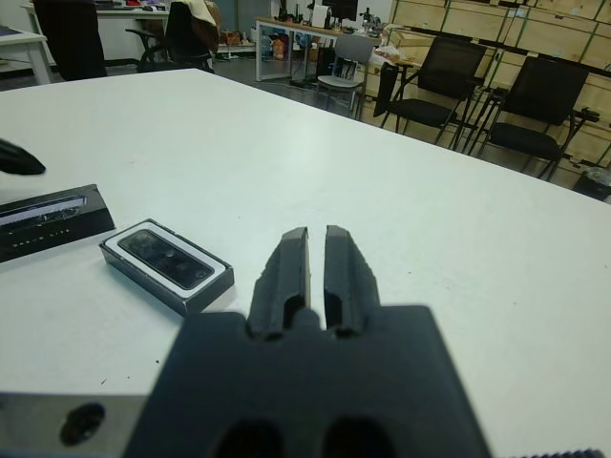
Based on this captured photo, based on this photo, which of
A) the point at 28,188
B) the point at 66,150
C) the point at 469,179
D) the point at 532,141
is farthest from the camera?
the point at 532,141

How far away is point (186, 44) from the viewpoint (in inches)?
80.15

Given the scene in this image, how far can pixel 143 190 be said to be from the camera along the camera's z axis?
345 millimetres

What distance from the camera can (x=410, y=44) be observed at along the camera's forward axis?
2580mm

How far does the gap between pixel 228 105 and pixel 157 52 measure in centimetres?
214.3

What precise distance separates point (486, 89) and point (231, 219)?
2558 mm

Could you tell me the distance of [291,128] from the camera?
57.0cm

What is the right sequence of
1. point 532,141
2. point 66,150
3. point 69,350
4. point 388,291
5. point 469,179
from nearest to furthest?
1. point 69,350
2. point 388,291
3. point 66,150
4. point 469,179
5. point 532,141

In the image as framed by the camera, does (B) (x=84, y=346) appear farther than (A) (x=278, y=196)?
No

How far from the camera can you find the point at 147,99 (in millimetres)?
594

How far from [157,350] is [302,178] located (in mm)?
293

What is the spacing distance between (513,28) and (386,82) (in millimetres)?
964

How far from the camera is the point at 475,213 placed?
402 millimetres

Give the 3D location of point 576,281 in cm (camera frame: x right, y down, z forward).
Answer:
(29.4, 4.1, 31.4)

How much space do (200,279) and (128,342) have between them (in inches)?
2.50

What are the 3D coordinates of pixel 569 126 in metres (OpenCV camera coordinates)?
(1.730, -0.806, 1.886)

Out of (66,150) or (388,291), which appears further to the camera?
(66,150)

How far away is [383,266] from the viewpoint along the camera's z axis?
0.964 ft

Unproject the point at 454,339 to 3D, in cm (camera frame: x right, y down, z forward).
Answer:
(11.7, 7.9, 23.7)

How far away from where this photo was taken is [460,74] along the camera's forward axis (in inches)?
84.22

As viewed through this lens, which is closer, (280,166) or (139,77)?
(280,166)

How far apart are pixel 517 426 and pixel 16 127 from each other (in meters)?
0.734

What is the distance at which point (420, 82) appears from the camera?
2.304 meters
